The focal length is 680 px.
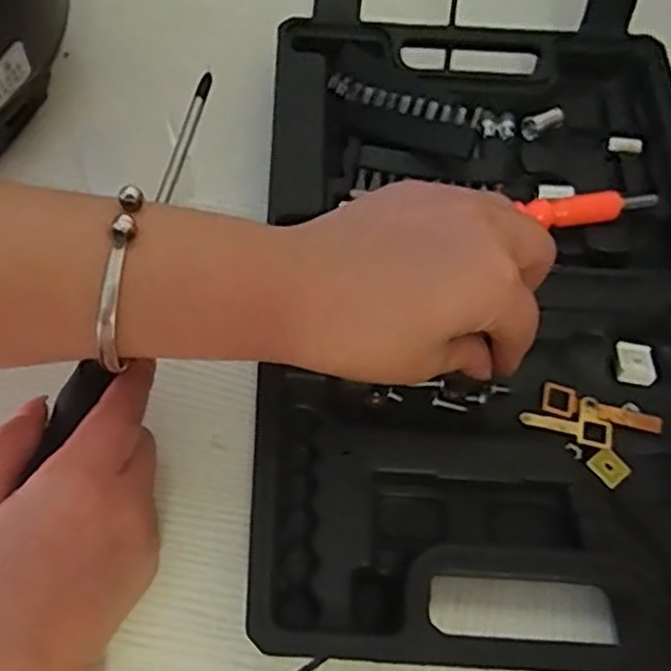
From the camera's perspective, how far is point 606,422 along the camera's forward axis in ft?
1.047

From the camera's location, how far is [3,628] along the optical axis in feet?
0.638

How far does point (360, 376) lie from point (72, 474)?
10.6 cm

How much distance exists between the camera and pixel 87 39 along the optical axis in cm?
42.8

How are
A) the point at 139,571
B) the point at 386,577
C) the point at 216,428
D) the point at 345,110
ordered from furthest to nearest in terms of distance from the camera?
the point at 345,110
the point at 216,428
the point at 386,577
the point at 139,571

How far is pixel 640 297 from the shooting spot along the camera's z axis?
1.093 ft

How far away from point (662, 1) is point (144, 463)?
1.492ft

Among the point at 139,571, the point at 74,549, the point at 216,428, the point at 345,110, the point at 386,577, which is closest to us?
the point at 74,549

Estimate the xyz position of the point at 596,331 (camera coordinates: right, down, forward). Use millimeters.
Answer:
(116, 1, 330)

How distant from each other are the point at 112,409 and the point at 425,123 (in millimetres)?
222

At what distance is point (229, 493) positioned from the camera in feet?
0.942

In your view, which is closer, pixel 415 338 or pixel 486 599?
pixel 415 338

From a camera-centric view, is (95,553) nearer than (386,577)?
Yes

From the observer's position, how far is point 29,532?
203 millimetres

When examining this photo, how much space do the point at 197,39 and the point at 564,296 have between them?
0.889 ft

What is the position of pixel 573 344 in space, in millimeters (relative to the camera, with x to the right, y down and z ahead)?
(106, 6, 331)

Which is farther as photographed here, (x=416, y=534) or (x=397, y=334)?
(x=416, y=534)

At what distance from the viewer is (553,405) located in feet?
1.048

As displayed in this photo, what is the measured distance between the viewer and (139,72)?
1.391ft

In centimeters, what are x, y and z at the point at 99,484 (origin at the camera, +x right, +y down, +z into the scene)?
(-7.9, 5.0, 21.5)

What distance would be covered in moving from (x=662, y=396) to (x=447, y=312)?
0.485 feet

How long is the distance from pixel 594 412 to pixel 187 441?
7.17 inches

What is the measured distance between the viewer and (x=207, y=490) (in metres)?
0.287
